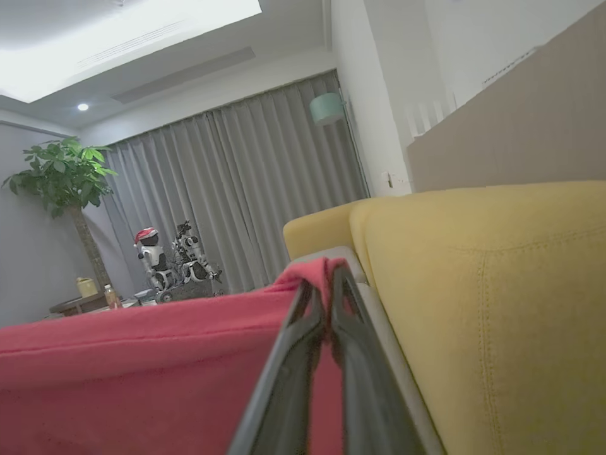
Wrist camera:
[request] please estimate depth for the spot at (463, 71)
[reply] 129cm
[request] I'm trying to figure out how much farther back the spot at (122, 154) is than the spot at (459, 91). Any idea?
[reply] 241cm
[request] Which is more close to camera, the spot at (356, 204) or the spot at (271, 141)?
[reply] The spot at (356, 204)
